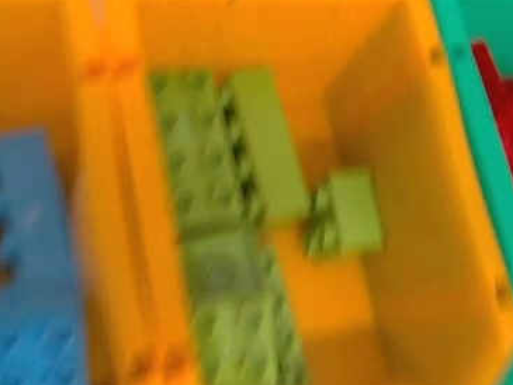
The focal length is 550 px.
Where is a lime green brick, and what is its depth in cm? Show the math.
Position in the image: (274, 188)
Edges: (248, 69), (281, 222)
Span in pixels = √((281 - 248)² + (222 - 69)²) = 157 px
Physical span ≈ 6.5 cm
Distance = focal length × physical span / span in pixels = 550 × 6.5 / 157 = 22.8 cm
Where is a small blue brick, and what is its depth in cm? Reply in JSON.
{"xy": [30, 329], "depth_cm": 16.9}
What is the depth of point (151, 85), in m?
0.209
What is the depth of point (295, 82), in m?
0.246
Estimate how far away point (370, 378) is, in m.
0.248
